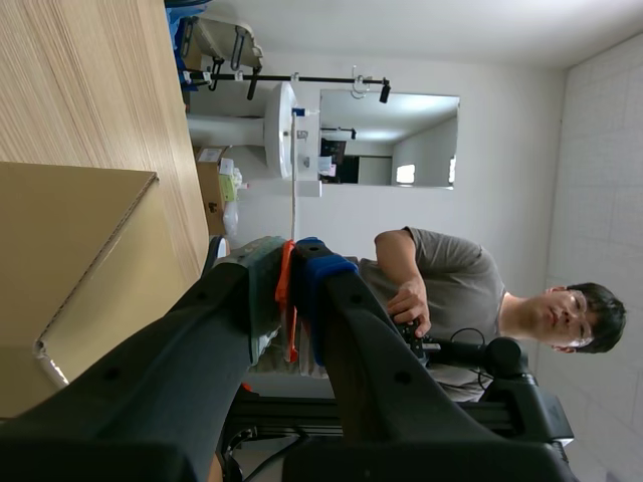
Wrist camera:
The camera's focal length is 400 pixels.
farther from viewpoint the spot at pixel column 507, row 274 vs the box at column 69, row 251	The spot at pixel column 507, row 274.
more distant of the spot at pixel column 14, row 137 / the spot at pixel column 208, row 144	The spot at pixel column 208, row 144.
camera depth of the spot at pixel column 224, row 68	206 centimetres.
measured distance the box at column 69, row 251 to the spot at pixel column 208, row 144	225 centimetres.
distance camera to the spot at pixel column 621, row 261	195 centimetres.
camera depth of the spot at pixel column 345, row 58	237 centimetres.
depth reading for the spot at pixel column 401, row 180	263 centimetres.
measured distance the spot at pixel column 14, row 137 to the spot at pixel column 621, row 261	240 centimetres.
